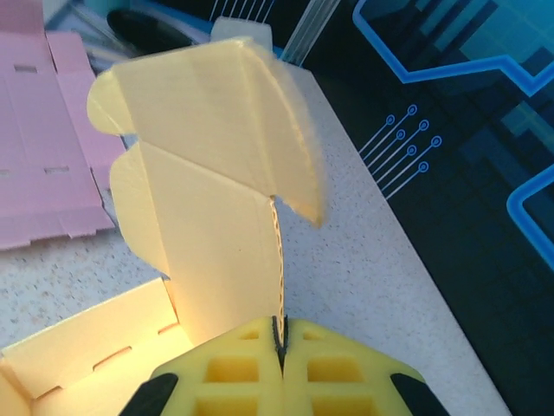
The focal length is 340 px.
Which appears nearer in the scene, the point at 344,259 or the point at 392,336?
the point at 392,336

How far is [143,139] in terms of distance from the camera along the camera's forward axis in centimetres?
17.7

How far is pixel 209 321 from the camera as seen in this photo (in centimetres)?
18.9

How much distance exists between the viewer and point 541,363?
0.406 m

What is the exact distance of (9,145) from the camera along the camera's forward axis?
30.6cm

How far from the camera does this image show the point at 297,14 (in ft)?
2.422

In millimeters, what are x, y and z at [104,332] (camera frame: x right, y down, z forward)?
(-116, 81, 225)

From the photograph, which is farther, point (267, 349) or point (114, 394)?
point (114, 394)

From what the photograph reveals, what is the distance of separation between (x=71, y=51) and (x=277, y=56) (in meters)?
0.498

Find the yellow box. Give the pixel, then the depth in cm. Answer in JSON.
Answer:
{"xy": [209, 173], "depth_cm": 12.2}

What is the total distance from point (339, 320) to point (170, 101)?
32.0cm

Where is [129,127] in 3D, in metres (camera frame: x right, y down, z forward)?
(-0.080, -0.045, 0.181)

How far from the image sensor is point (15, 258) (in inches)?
10.06

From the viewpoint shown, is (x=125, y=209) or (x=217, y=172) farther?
(x=125, y=209)

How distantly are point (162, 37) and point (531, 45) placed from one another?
0.504m

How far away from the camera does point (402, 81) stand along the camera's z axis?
576 mm

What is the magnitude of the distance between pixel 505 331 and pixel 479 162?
228mm

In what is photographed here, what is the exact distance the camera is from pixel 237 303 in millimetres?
141
